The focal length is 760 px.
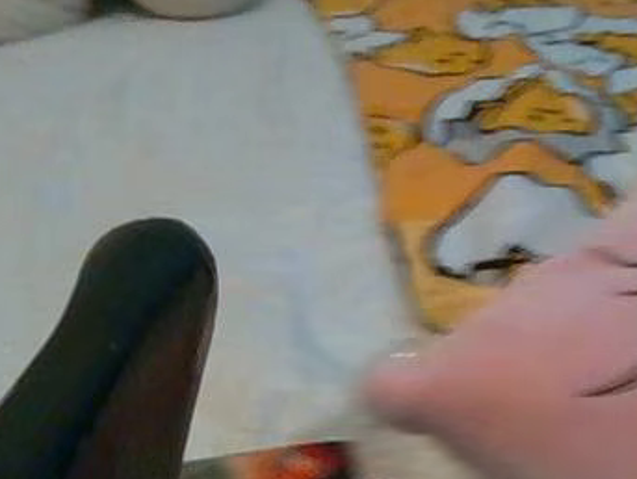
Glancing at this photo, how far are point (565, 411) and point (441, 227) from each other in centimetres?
29.0

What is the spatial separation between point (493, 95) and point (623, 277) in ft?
1.671

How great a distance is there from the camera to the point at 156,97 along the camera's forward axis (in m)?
0.800

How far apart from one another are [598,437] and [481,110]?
0.509 m

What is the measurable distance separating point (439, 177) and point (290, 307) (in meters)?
0.172

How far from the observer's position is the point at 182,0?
1048mm

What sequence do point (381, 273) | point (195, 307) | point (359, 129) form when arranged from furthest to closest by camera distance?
point (359, 129) > point (381, 273) > point (195, 307)

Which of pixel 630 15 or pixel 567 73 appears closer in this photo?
pixel 567 73

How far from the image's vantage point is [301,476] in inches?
12.87

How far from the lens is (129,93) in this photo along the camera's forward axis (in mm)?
816

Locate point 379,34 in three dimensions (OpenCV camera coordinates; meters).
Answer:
(0.075, -0.244, 0.917)

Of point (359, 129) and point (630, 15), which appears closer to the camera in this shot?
point (359, 129)

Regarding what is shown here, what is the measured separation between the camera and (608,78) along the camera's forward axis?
0.730m

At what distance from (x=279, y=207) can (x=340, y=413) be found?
23.1 centimetres

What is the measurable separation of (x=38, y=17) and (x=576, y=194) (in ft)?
2.610

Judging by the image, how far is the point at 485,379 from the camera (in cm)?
22.5

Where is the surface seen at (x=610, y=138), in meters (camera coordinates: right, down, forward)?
(0.239, -0.083, 0.609)

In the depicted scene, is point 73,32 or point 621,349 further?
point 73,32

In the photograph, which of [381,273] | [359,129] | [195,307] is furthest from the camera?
[359,129]

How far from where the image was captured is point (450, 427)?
232 millimetres

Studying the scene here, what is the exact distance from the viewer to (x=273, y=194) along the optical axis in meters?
0.590

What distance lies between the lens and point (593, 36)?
0.855 m

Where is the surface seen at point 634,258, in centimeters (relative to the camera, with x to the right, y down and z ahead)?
(9.8, 0.6, 22.8)
